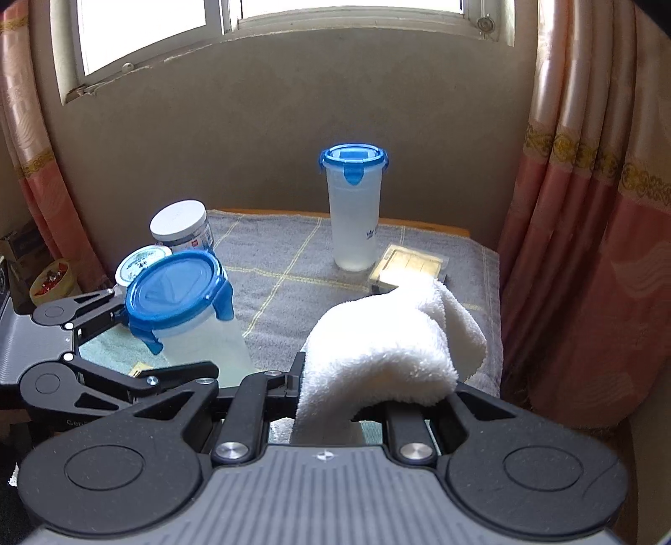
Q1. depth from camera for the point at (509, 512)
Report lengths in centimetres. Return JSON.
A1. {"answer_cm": 3.5}

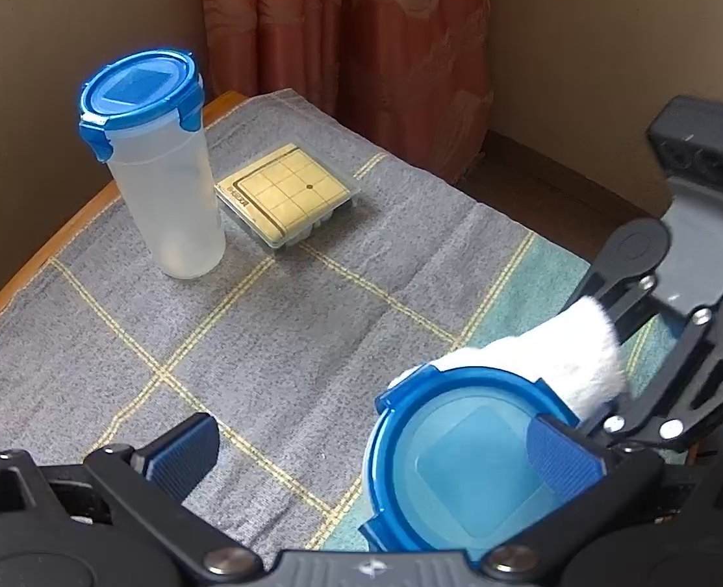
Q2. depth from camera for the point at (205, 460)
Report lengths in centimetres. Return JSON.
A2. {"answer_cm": 12.0}

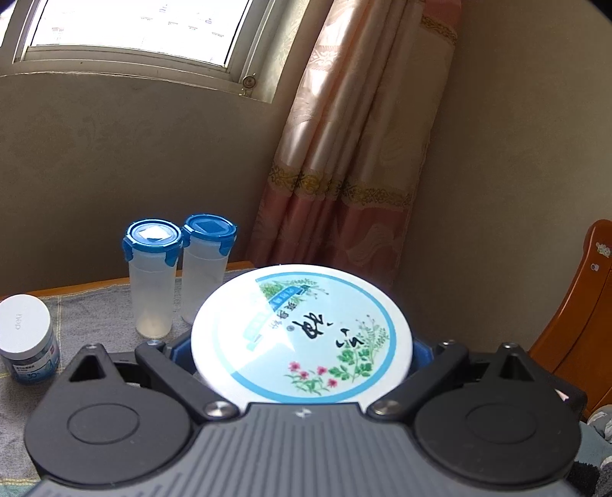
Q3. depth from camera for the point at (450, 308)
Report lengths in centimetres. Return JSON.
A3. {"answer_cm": 104.1}

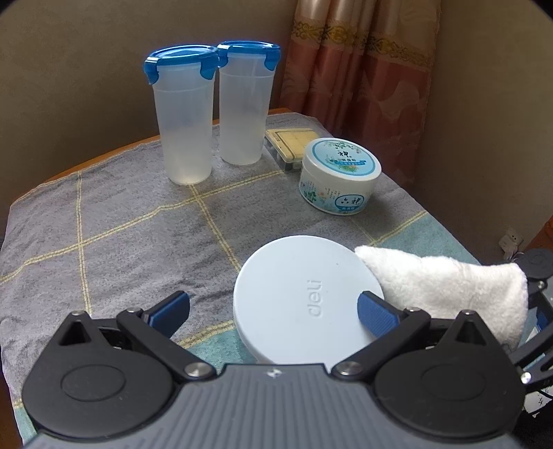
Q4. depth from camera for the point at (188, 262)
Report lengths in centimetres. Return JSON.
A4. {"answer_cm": 23.7}

